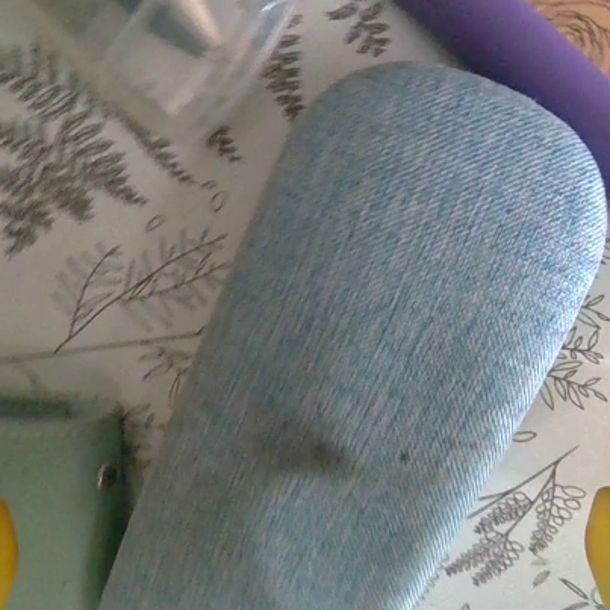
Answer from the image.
the purple pen located at 571,96 vertical offset from gripper line, end-effector frame	up 2.4 inches
the purple pen located at 571,96 sideways correction	right 2.0 inches
jaw tips to the purple pen located at 571,96 forward along the tool axis	1.8 inches
